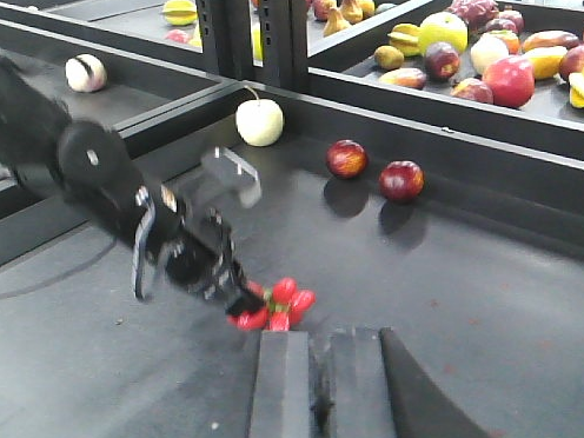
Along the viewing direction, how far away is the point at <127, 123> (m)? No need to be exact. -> ~0.93 m
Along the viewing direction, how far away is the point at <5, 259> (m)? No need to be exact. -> ~0.74 m
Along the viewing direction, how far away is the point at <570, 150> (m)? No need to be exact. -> ~0.86 m
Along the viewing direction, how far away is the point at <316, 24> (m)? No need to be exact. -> ~1.65 m
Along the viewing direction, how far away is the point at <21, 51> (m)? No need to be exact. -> ~1.48 m
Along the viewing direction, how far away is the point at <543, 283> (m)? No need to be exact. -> ~0.67 m
